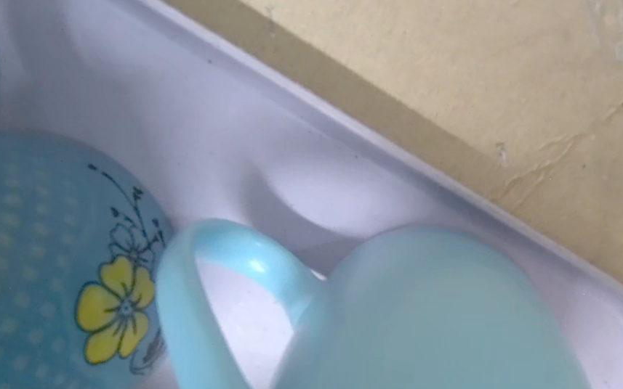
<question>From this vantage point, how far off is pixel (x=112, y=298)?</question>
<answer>0.137 m</answer>
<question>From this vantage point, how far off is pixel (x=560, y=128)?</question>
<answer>0.146 m</answer>
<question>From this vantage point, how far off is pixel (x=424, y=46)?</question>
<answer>0.153 m</answer>
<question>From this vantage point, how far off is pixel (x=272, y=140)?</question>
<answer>0.163 m</answer>
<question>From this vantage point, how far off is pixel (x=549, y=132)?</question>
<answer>0.147 m</answer>
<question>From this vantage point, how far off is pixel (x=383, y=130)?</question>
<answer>0.158 m</answer>
